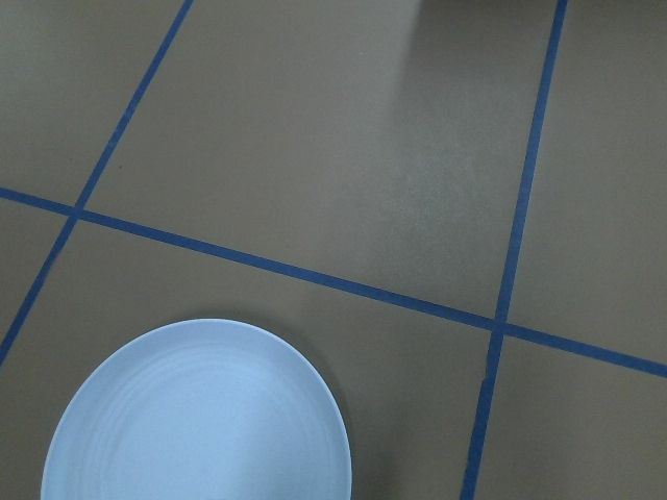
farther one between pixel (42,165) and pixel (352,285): Pixel (42,165).
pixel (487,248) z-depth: 42.5 centimeters.
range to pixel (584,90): 47.5 centimeters.
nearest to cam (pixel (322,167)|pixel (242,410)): Pixel (242,410).
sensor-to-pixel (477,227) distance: 43.2 centimeters.
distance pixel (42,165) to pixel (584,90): 54.6 centimeters.
